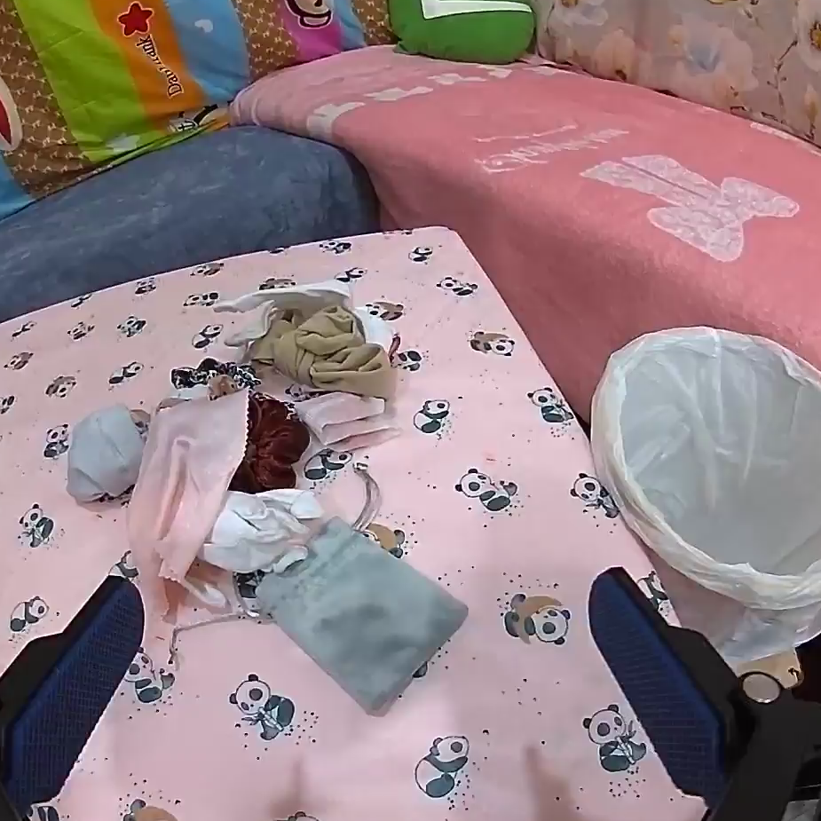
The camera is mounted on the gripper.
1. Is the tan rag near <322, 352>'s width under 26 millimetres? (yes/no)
no
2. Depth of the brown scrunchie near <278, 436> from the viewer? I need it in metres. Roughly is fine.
0.33 metres
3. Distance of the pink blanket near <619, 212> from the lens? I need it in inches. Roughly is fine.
19 inches
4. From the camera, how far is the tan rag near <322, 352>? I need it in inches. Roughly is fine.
14 inches
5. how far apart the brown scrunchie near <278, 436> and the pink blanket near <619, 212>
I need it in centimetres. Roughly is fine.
40 centimetres
